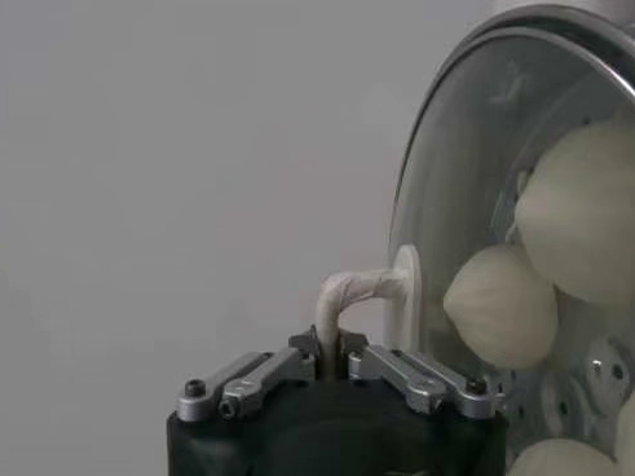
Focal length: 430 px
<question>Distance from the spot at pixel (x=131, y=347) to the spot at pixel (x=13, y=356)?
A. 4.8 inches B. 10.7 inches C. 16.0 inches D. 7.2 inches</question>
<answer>A</answer>
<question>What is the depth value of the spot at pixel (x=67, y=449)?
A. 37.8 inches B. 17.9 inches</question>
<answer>B</answer>
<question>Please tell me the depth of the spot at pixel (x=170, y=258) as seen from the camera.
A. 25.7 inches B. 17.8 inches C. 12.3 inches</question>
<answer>B</answer>
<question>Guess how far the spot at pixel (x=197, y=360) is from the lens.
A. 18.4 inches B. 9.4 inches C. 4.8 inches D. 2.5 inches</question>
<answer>A</answer>
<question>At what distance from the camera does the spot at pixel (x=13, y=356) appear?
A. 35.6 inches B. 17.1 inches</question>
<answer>B</answer>
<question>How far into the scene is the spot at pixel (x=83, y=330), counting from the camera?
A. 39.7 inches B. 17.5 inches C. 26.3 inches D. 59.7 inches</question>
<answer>B</answer>
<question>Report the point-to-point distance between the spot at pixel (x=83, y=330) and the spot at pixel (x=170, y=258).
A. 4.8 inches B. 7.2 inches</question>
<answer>A</answer>
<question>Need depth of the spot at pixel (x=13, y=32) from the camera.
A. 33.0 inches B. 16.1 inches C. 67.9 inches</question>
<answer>B</answer>
